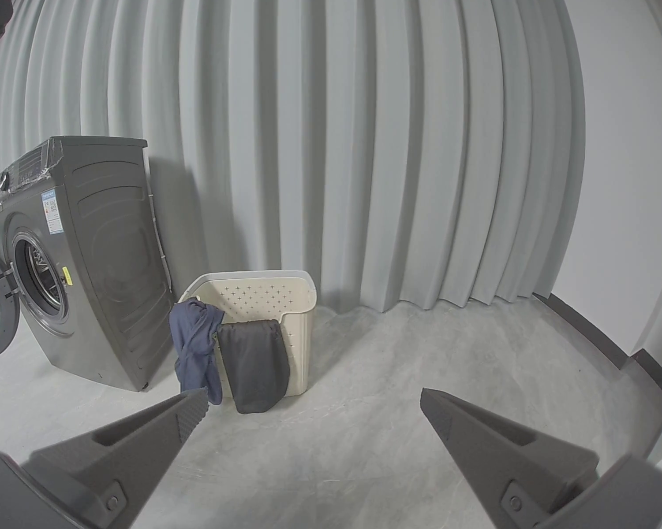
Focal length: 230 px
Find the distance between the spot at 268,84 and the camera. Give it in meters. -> 0.728
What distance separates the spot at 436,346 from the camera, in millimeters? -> 928
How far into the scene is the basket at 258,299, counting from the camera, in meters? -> 0.771
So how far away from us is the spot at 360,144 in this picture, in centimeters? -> 84.2
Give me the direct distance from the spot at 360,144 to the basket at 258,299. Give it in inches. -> 27.6
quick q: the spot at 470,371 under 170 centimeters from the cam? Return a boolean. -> true
